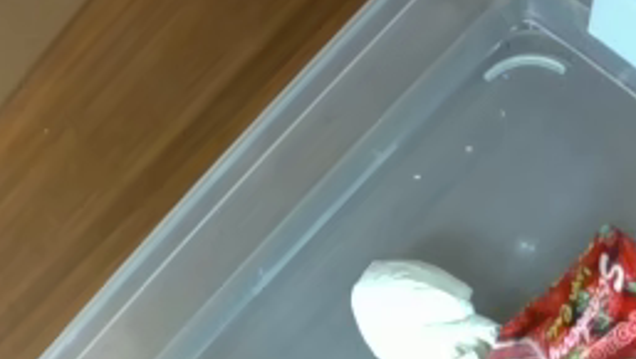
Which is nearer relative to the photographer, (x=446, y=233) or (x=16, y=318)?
(x=446, y=233)

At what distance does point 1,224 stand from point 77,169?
0.058m

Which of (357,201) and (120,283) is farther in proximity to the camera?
(357,201)

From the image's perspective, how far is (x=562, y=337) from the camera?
350 mm

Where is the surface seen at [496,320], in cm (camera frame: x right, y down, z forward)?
(8.3, 6.6, 37.0)

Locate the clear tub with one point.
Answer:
(169, 347)

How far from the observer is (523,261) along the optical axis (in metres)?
0.374

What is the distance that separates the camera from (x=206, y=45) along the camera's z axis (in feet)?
1.516

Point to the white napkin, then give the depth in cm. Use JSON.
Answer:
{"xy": [414, 328], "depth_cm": 34.5}

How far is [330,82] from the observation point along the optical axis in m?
0.325

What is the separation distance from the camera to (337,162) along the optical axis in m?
0.399

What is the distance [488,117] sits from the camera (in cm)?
39.9

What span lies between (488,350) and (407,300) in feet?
0.143

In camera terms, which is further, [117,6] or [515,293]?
[117,6]

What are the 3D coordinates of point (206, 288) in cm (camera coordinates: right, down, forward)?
(-5.4, 5.4, 38.9)

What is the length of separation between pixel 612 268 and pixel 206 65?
0.800 feet

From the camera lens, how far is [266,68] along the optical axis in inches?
17.58

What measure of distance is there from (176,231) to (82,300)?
0.486ft

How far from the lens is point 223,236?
13.93 inches
